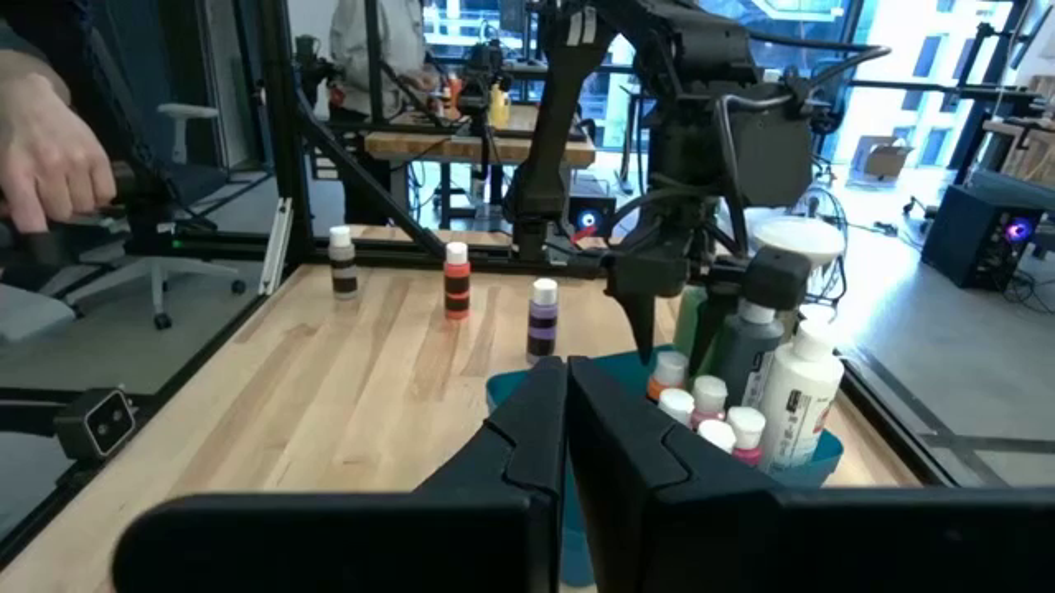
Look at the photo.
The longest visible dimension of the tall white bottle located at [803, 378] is 11.8 cm.
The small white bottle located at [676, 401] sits 41.2 cm from the camera.
